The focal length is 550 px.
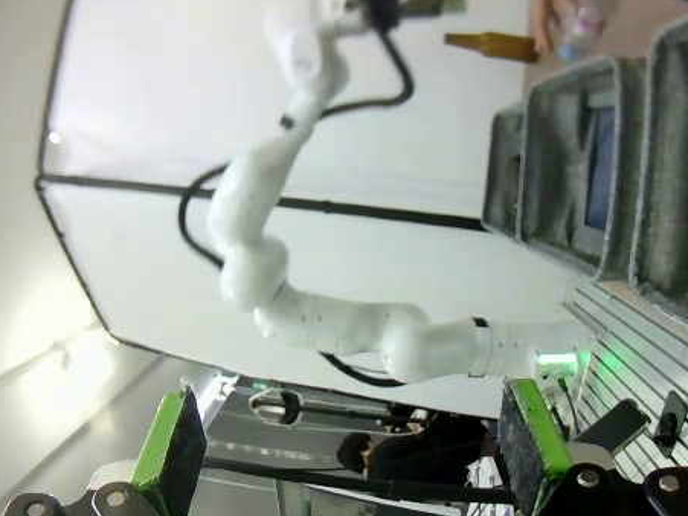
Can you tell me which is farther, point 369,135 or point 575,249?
point 369,135

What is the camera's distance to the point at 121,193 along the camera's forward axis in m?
1.603

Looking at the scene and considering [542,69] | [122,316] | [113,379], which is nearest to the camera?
[542,69]

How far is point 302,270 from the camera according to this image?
1664 millimetres

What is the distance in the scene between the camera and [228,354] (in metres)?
2.008

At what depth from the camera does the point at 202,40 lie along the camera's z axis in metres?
1.506

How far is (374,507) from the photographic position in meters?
1.013

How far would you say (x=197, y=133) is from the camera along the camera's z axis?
1.556m

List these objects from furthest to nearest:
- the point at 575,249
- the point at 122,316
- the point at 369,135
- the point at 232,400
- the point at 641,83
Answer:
1. the point at 232,400
2. the point at 122,316
3. the point at 369,135
4. the point at 575,249
5. the point at 641,83

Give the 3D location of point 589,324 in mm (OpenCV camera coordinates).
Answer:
(465, 128, 987)

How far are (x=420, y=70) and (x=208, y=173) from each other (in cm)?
66.6

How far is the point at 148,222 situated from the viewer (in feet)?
5.458

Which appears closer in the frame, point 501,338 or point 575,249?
point 575,249

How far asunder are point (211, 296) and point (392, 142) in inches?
31.48

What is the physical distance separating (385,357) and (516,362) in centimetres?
25.3

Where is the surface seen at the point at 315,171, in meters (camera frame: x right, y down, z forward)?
(-0.080, -0.240, 1.542)

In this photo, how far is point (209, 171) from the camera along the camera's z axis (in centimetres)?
155.8

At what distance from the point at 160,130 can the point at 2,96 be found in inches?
28.71

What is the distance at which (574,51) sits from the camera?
790 millimetres

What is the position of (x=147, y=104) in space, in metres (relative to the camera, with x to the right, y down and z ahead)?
(-0.585, -0.453, 1.549)

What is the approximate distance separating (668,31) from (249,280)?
0.732 m

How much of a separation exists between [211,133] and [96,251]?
60.9 centimetres
